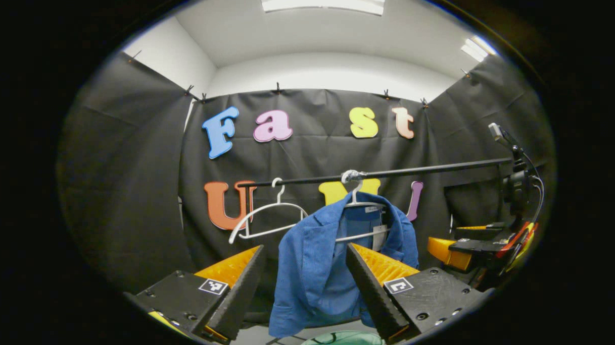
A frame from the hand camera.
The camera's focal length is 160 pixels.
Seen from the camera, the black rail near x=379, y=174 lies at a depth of 33.0 cm.
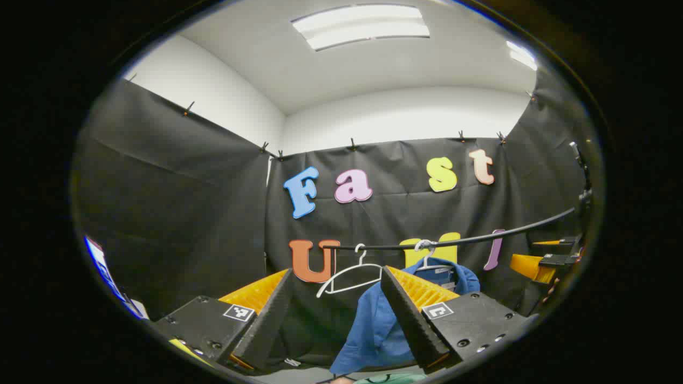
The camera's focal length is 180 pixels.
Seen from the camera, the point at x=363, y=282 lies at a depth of 75.7 cm.
